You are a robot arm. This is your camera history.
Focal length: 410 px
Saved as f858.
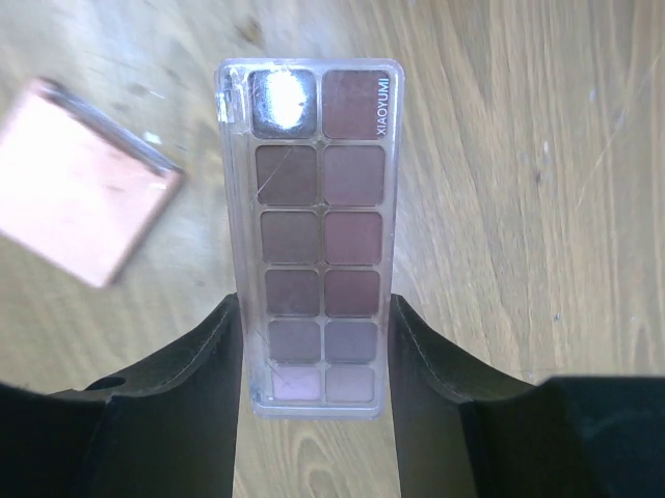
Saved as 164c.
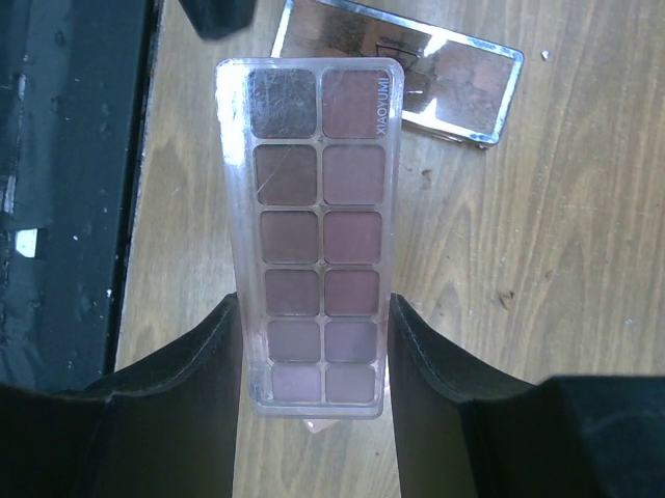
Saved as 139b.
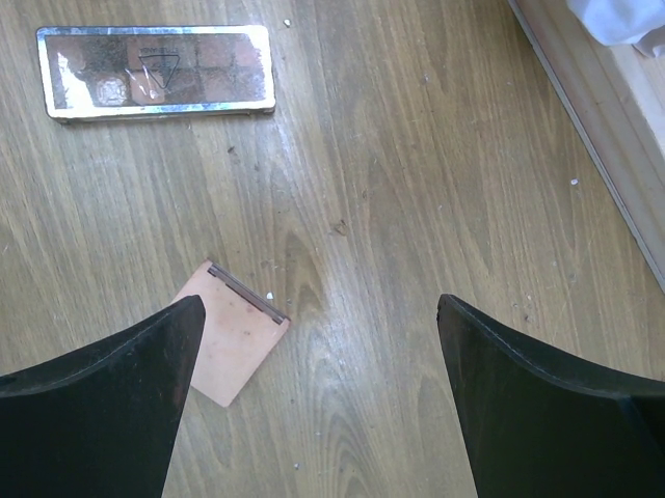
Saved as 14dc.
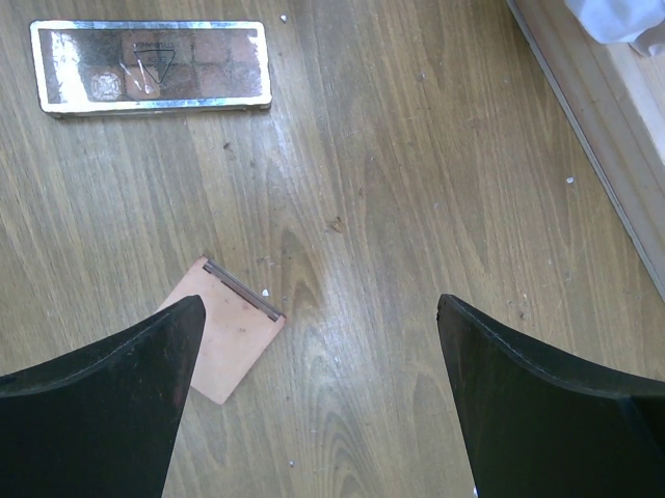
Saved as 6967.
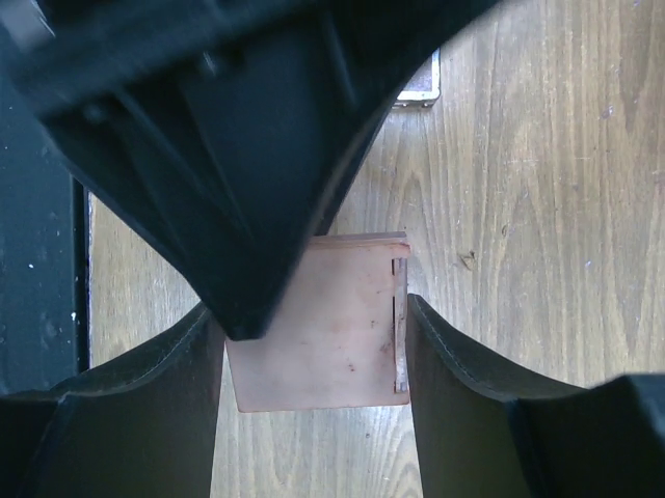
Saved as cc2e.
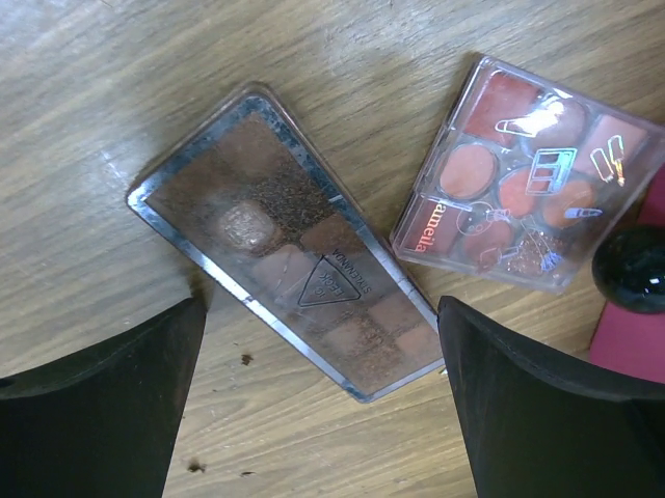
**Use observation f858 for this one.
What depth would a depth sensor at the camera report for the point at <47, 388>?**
20.9cm

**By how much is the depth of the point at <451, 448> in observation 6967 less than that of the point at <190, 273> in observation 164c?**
14.7cm

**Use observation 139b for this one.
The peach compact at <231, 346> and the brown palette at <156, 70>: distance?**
17.2cm

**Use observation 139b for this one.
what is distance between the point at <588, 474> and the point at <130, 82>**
27.3cm

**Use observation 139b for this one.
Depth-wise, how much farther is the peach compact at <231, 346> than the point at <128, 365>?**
15.3cm

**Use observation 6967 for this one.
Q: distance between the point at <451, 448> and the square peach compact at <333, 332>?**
6.3cm

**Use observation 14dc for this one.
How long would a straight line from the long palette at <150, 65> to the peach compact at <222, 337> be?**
16.8cm

